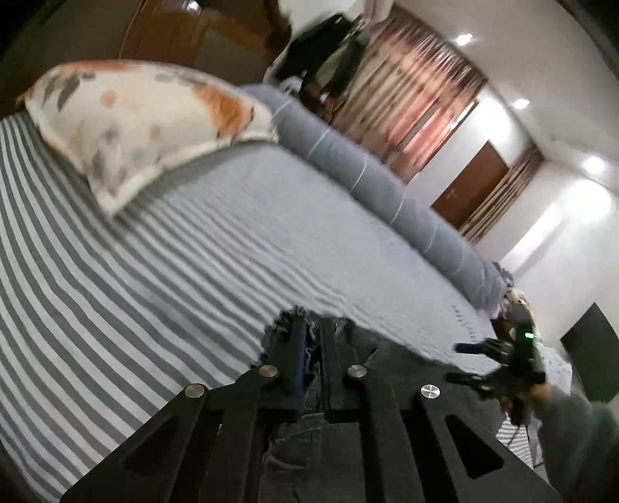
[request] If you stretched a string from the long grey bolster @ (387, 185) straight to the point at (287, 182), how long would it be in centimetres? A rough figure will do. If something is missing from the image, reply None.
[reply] 47 centimeters
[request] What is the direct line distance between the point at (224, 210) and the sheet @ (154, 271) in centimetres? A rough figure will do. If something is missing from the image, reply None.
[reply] 14 centimeters
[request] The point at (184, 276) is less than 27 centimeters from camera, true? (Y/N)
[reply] Y
